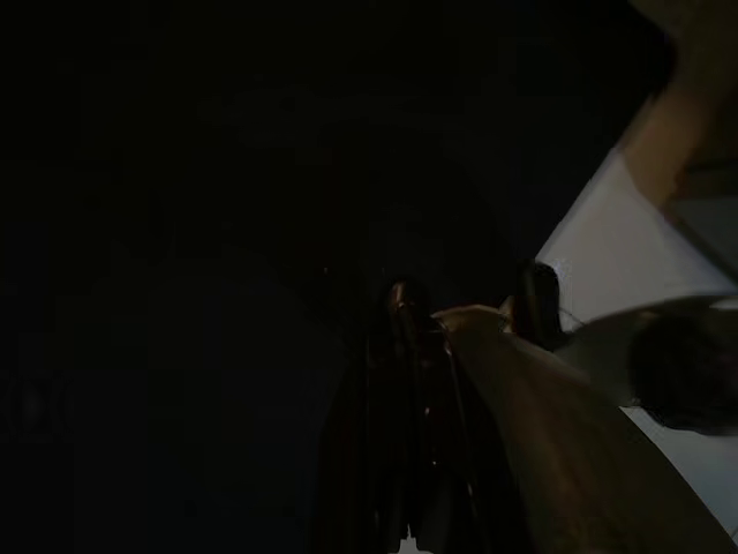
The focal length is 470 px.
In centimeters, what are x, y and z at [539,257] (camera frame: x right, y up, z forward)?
(22.2, 2.5, 62.8)

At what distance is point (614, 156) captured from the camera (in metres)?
0.664

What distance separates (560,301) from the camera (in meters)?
0.635

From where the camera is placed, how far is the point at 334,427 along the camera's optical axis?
0.074 metres

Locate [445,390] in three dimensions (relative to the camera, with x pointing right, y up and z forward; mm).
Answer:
(12, -19, 77)

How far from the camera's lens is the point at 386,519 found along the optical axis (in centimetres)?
6.4

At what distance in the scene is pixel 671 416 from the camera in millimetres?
321

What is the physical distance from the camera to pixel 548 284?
52.4 centimetres

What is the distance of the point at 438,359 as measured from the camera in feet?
0.274

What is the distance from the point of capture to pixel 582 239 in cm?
63.8

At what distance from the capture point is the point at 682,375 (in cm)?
31.6
